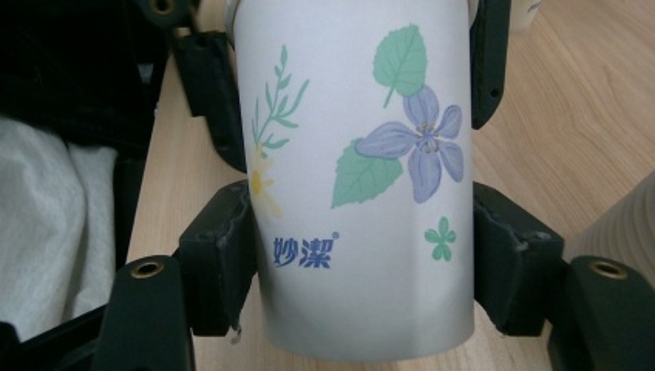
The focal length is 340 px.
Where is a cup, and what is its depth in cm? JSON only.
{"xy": [363, 186], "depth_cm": 6.6}
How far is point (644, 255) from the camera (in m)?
0.108
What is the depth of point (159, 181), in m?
0.250
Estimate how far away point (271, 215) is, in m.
0.074
